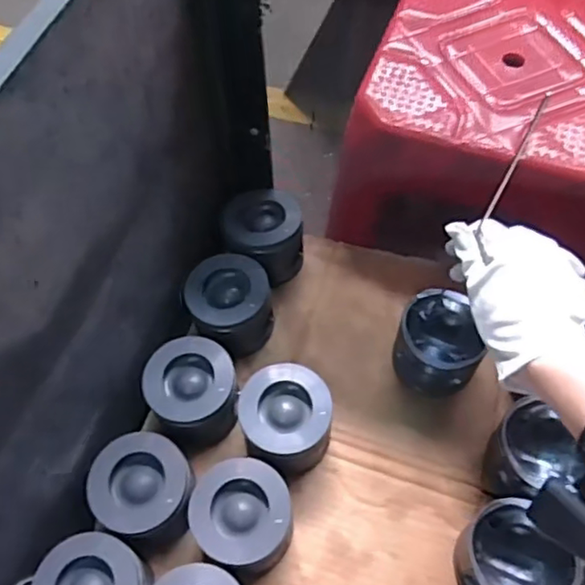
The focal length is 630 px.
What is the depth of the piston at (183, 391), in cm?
60.4
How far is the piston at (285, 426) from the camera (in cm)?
59.5
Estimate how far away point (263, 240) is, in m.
0.661
